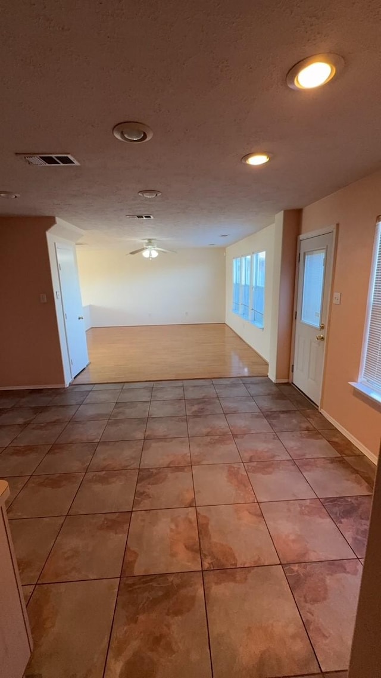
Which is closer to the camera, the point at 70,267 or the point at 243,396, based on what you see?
the point at 243,396

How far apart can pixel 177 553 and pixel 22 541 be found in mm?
978

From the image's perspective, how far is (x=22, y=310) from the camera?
161 inches

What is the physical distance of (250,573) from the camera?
1568 mm

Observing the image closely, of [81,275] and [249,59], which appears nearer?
[249,59]

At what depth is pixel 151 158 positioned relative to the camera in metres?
1.93

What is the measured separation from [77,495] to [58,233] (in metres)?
3.56

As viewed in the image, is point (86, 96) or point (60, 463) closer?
point (86, 96)

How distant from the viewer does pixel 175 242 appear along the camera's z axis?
274 inches

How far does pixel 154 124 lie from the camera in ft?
4.97

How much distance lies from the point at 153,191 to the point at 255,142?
1.23 meters

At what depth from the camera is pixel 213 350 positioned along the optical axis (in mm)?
6199

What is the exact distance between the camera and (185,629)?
4.34 feet

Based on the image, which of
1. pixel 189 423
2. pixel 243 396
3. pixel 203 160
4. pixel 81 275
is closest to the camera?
pixel 203 160

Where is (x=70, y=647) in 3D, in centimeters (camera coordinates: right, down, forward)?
(-53, 136, 127)

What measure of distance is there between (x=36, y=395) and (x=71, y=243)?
99.4 inches

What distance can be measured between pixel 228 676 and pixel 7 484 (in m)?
1.18

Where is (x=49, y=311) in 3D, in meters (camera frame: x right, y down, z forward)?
(-2.03, -0.39, 4.12)

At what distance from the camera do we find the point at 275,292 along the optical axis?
418 centimetres

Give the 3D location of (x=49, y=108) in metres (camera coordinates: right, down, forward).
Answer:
(-0.66, -1.09, 1.36)

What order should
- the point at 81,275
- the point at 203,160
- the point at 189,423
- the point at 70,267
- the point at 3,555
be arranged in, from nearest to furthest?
the point at 3,555, the point at 203,160, the point at 189,423, the point at 70,267, the point at 81,275

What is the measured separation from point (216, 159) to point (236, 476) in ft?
7.79

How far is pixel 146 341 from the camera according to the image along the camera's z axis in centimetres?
717
